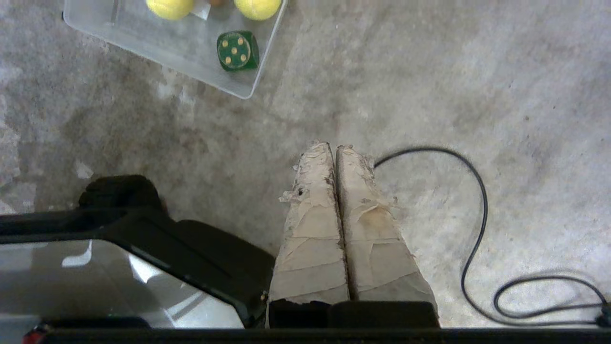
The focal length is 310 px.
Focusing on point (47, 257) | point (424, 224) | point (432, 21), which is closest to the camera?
point (47, 257)

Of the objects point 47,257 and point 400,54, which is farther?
point 400,54

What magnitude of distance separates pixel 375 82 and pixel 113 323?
0.462 meters

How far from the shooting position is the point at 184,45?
0.473 metres

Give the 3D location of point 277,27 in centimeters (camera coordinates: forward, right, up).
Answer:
(45.1, -4.3, 21.5)

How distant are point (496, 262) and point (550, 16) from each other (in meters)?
0.413

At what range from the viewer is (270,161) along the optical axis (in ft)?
1.721

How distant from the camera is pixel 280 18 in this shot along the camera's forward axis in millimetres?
444

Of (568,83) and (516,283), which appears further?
(516,283)

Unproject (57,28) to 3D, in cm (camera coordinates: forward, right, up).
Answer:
(47.6, -38.8, 22.7)

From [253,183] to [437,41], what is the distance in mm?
369

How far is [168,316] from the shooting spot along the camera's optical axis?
32.4cm

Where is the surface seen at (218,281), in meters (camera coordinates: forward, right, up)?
(0.347, -0.100, -0.121)

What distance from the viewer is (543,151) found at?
0.502 m

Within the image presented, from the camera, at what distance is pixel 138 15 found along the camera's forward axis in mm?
463

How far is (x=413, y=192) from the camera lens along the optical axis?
529 mm

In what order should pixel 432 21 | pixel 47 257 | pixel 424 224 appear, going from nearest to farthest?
pixel 47 257 → pixel 432 21 → pixel 424 224

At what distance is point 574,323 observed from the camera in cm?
61.2

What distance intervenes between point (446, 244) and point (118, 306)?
1.675 ft

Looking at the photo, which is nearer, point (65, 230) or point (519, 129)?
point (65, 230)

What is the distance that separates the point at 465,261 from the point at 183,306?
0.492m

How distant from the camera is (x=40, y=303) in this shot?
0.324 metres

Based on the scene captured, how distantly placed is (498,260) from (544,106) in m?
0.280
